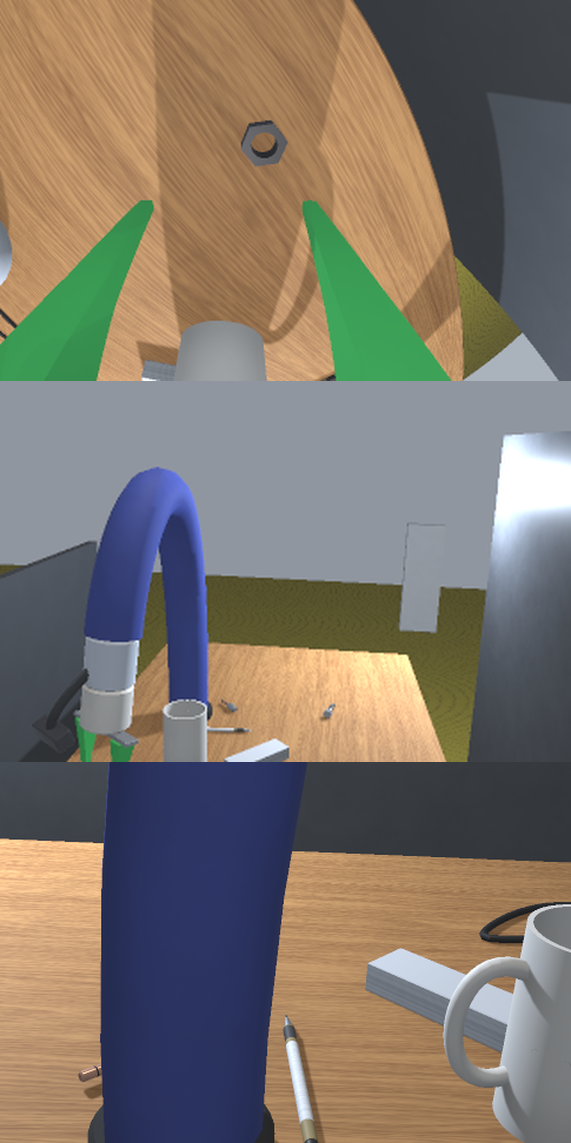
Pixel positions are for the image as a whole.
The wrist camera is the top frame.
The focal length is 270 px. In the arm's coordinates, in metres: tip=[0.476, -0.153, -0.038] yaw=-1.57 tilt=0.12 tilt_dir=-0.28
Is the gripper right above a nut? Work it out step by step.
Nut: at (267, 154)
Where the gripper would land: (229, 179)
Offset right in the image ≈ 0.019 m
Offset up in the image ≈ 0.016 m
Image right, in the arm's axes = (cos(yaw), sin(yaw)) = (cos(-1.57), sin(-1.57)) = (0.001, -1.000)
Image up, in the arm's axes = (-sin(yaw), cos(yaw)) = (1.000, 0.001)
Move = offset right × image right + offset up × image up = 0.019 × (0.001, -1.000) + 0.016 × (1.000, 0.001) = (0.016, -0.019) m
New position = tip + move = (0.476, -0.153) + (0.016, -0.019) = (0.492, -0.172) m
Length of the move = √(0.016² + (-0.019)²) = 0.025 m
Lined up (within 0.02 m)? 0.025 ≥ 0.02, so no
